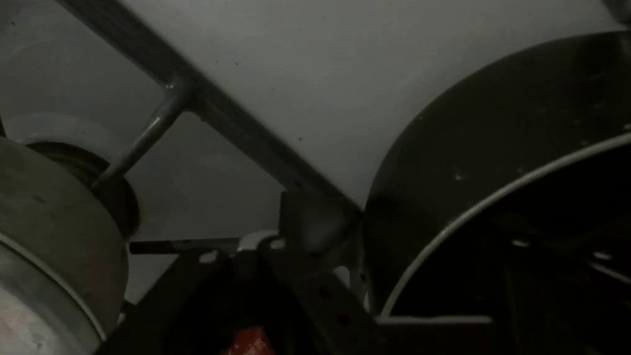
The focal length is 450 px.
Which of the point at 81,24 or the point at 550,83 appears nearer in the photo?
the point at 550,83

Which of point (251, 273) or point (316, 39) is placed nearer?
point (251, 273)

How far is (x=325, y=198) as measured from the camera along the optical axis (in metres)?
0.24

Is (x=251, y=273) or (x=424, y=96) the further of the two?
(x=424, y=96)

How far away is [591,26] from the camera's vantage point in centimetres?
18.8

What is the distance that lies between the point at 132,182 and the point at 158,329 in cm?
17.8

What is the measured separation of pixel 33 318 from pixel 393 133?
0.17m

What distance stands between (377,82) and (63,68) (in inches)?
6.00

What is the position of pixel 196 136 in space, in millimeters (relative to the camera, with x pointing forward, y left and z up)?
(228, 61, 21)

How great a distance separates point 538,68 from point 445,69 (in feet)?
0.15

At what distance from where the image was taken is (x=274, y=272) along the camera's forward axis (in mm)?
112

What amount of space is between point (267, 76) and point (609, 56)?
0.13m

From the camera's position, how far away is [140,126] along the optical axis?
0.763 ft

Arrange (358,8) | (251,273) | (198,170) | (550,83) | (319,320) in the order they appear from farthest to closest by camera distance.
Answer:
(198,170) > (358,8) > (550,83) > (251,273) > (319,320)

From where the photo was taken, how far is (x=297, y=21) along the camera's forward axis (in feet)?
0.62

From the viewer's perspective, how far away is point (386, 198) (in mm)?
185

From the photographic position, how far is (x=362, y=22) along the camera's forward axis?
7.47 inches

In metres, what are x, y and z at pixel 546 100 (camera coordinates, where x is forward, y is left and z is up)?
(0.145, -0.072, 0.024)

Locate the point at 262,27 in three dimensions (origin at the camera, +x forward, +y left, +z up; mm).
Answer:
(192, 23, 64)

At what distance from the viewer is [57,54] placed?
0.21 meters

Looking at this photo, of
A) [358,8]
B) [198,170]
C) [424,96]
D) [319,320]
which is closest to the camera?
[319,320]

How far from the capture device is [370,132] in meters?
0.22

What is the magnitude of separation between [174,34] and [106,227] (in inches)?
3.68
